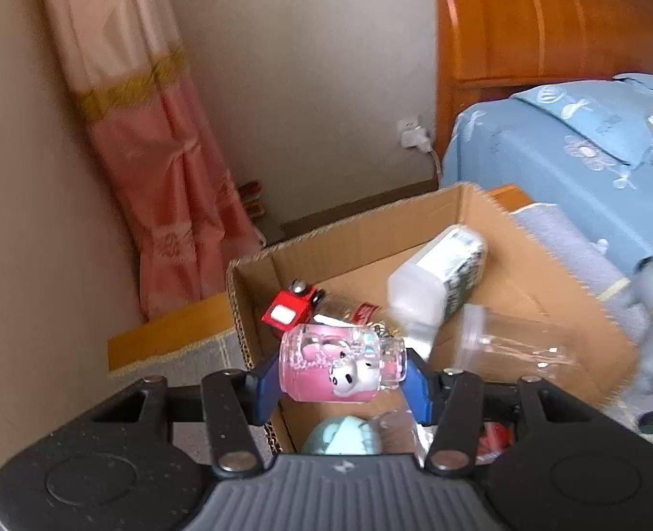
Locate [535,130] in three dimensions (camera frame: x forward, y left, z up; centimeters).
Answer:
(78.3, -54.0, 35.7)

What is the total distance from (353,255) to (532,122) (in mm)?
797

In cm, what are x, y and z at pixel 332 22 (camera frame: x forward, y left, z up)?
(82.3, -0.7, 66.0)

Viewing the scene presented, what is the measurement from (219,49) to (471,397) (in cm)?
95.6

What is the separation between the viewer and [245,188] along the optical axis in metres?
1.030

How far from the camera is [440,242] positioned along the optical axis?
0.278 m

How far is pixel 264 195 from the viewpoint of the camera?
3.609 ft

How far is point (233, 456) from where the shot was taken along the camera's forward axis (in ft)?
0.199

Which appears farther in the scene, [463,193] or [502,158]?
[502,158]

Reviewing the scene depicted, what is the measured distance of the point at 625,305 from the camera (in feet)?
0.949

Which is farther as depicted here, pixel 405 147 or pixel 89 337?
pixel 405 147

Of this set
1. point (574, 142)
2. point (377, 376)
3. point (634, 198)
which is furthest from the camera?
point (574, 142)

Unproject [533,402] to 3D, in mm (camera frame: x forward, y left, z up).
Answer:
(78, -53, -36)

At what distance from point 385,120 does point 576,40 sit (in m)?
0.794

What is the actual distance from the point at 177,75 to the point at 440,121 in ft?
2.575

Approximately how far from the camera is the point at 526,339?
0.805 feet

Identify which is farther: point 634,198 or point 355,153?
point 355,153

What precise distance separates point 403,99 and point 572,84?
0.559m

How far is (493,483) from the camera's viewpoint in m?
0.047

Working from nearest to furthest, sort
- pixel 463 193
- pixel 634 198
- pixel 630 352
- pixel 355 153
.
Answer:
pixel 630 352 → pixel 463 193 → pixel 634 198 → pixel 355 153

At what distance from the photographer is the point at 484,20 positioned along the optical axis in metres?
0.760

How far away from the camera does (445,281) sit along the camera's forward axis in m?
0.255

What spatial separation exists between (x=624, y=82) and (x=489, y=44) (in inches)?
28.38
